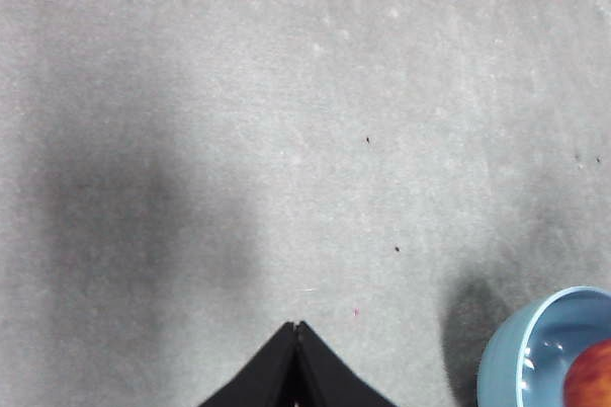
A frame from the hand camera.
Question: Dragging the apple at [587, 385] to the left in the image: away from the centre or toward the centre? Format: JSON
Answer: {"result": "toward the centre"}

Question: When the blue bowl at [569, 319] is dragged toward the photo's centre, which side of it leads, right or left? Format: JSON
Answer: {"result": "left"}

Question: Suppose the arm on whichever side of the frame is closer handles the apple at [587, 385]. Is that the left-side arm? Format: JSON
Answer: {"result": "no"}

